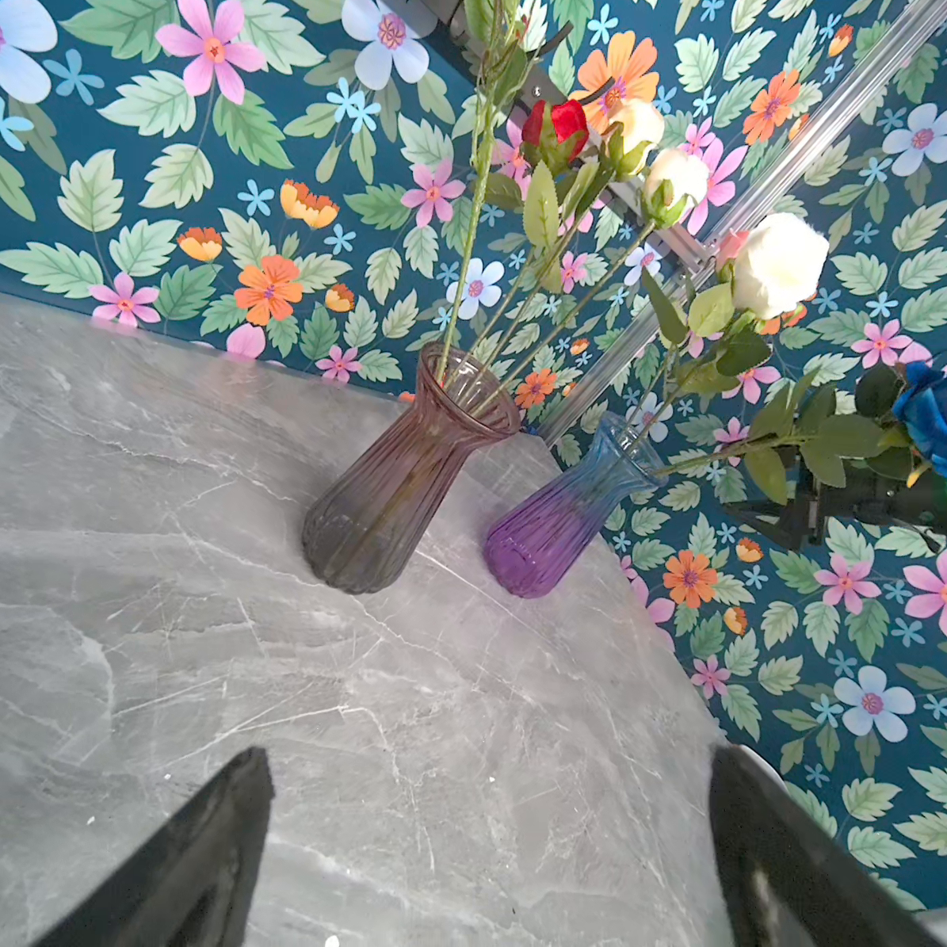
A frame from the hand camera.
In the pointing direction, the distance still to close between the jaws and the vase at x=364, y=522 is 33 cm.
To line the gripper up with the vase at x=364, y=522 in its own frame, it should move 12 cm left and 15 cm down.
